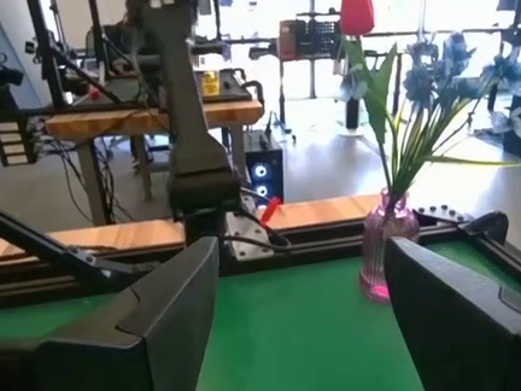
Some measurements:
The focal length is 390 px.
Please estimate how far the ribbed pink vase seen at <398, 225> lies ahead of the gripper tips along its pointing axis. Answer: 28.8 centimetres
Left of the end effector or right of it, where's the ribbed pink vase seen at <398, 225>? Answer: Right
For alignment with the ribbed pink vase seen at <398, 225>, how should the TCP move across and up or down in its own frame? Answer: Right 12.3 centimetres and down 12.8 centimetres
